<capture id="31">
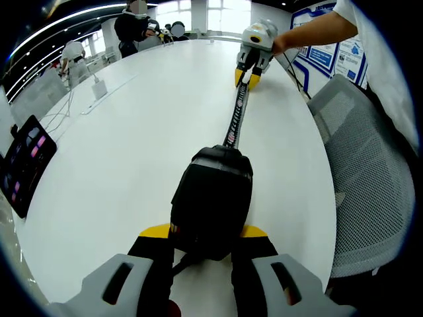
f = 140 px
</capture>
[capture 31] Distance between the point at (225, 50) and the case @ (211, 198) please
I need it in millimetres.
986 mm
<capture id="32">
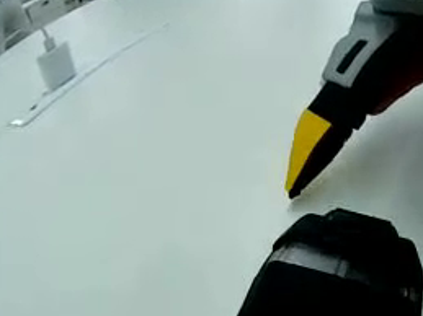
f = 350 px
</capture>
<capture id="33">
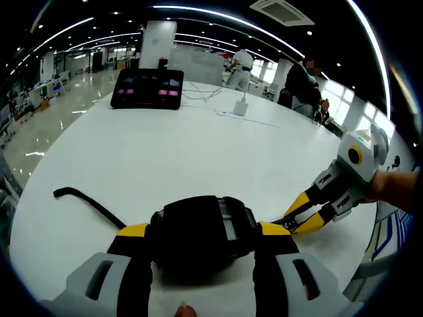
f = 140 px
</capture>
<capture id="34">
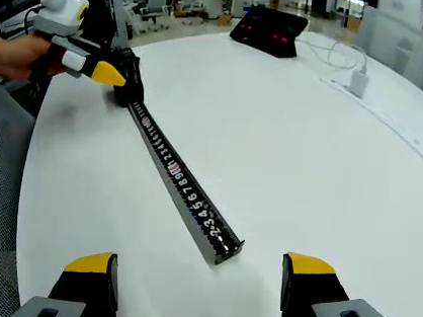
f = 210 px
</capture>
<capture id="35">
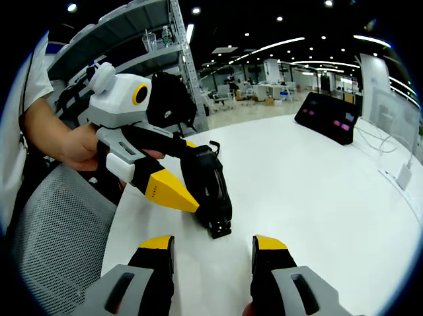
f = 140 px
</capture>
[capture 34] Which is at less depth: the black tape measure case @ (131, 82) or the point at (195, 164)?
The point at (195, 164)
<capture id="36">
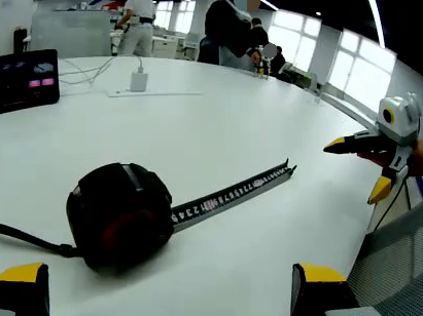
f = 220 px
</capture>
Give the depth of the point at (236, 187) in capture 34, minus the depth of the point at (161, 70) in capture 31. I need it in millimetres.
-212 mm
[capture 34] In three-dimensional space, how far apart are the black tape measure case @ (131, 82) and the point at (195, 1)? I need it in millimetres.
4541 mm
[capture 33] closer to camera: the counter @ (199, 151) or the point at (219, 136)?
The counter @ (199, 151)
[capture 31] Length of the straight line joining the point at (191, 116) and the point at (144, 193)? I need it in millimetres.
154 mm
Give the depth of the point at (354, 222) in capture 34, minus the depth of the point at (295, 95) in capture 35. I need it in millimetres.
-3385 mm
